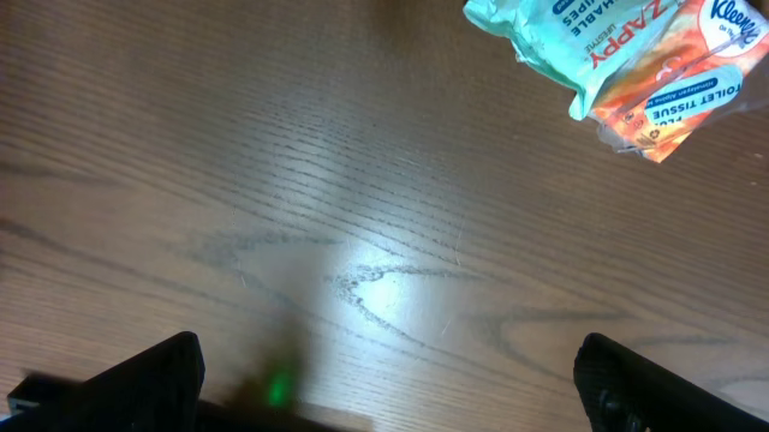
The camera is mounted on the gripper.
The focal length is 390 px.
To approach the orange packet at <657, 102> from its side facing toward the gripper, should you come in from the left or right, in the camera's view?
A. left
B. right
A
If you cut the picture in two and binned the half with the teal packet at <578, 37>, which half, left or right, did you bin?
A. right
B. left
A
